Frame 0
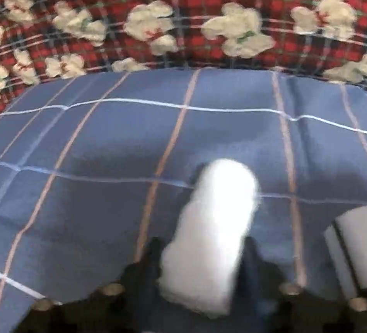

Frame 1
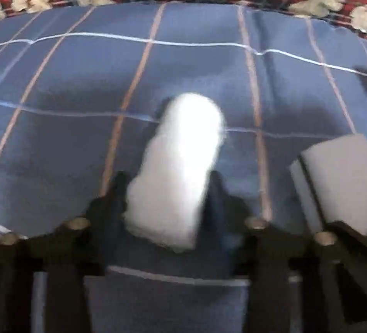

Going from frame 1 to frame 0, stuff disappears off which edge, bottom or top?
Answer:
bottom
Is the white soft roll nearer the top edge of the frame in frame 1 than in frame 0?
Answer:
yes
